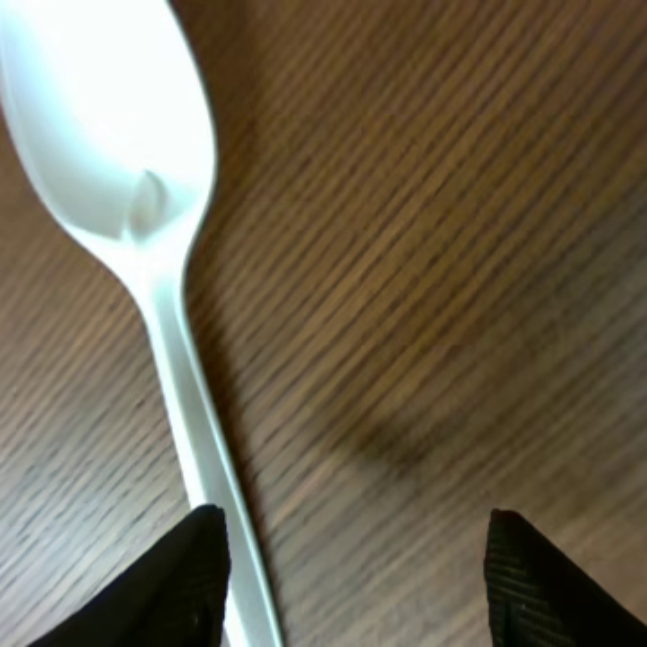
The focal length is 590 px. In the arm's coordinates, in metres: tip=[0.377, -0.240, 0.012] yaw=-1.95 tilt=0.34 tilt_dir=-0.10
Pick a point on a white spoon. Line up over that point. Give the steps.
White spoon: at (96, 70)
Spot straight below the gripper: (367, 479)
Gap right in the picture ≈ -0.053 m
Gap up in the picture ≈ 0.081 m
Picture right, in the arm's axes = (cos(yaw), sin(yaw)) = (cos(-1.95), sin(-1.95)) = (-0.370, -0.929)
Picture up, in the arm's axes = (-sin(yaw), cos(yaw)) = (0.929, -0.370)
Move = gap right * picture right + gap up * picture up = -0.053 * (-0.370, -0.929) + 0.081 * (0.929, -0.370) = (0.095, 0.019) m
New position = tip + move = (0.377, -0.240) + (0.095, 0.019) = (0.472, -0.221) m
Length of the move = sqrt(0.095^2 + 0.019^2) = 0.097 m
Already lined up (within 0.02 m)? 0.097 >= 0.02, so no
